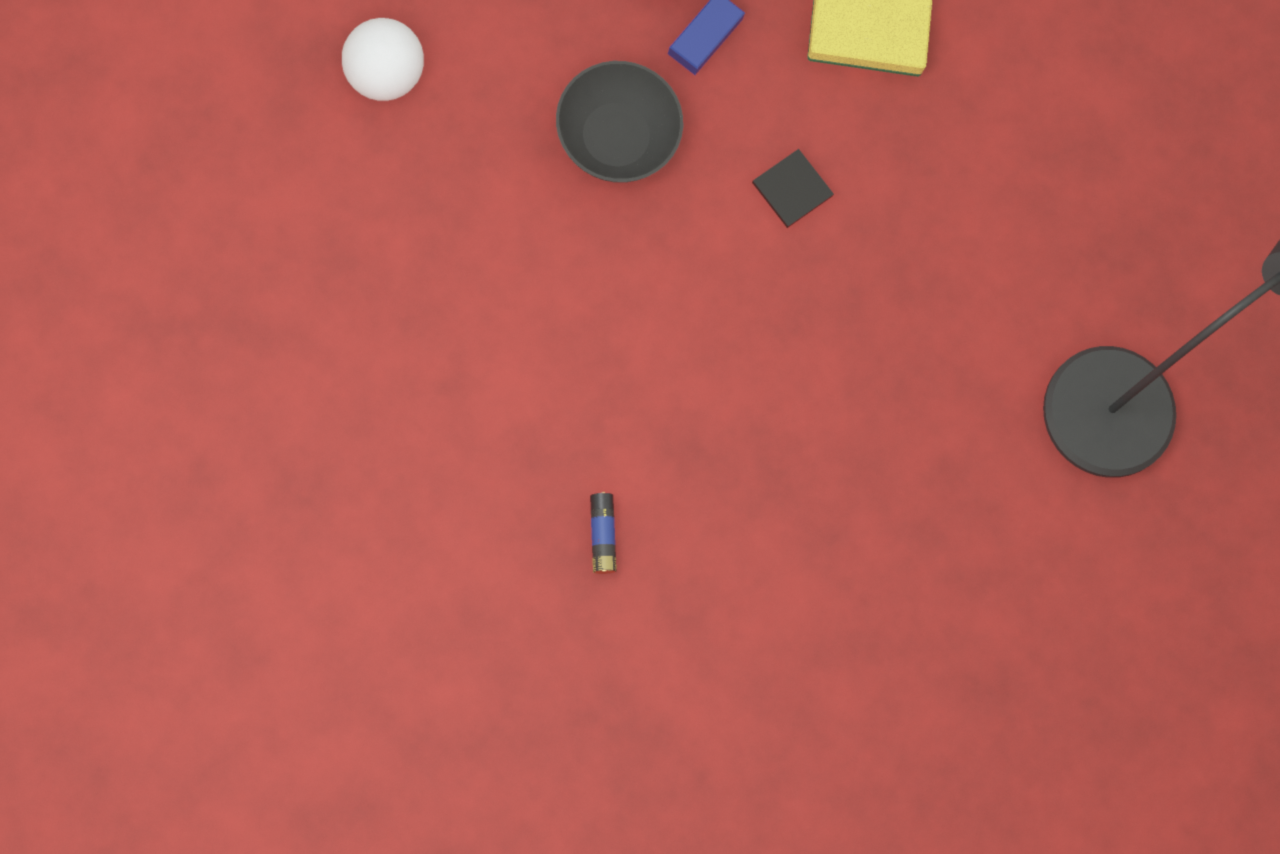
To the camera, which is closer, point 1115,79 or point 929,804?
point 929,804

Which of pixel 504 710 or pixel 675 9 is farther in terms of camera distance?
pixel 675 9

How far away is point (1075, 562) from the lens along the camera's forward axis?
2281 mm

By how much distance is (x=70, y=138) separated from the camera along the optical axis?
2.283 meters

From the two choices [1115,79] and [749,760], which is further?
[1115,79]

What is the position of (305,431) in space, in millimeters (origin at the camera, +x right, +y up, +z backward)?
(-299, -4, -2242)

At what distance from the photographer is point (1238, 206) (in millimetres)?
2374

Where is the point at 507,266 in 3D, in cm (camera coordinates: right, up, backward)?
(-12.1, 14.7, -229.4)

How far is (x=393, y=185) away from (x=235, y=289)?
174 millimetres

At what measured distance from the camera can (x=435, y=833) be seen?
2173 mm

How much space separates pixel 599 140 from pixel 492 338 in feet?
0.703

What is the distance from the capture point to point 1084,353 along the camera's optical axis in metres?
2.309

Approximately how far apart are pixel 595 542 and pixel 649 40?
48.6 cm

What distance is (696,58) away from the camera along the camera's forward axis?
233.6cm

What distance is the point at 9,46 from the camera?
229.7cm

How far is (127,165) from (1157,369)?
0.941 metres

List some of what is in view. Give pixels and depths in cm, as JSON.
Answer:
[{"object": "sponge", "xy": [871, 34], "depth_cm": 235.2}, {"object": "ball", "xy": [382, 59], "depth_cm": 225.2}]

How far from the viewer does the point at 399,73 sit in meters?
2.261
